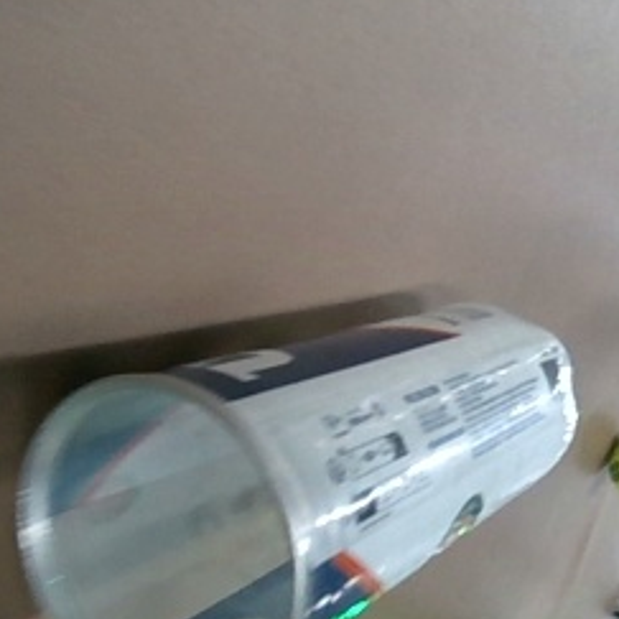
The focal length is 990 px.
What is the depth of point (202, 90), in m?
0.225
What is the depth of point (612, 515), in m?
1.149
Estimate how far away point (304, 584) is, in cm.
20.9
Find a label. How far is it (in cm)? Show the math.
Location: (447, 419)
Edge pixels: (307, 344), (364, 608)
Apparent size = √((364 − 307)² + (608 − 344)²) = 270 px
Actual size ≈ 6.7 cm
Depth = focal length × actual size / apparent size = 990 × 6.7 / 270 = 24.6 cm
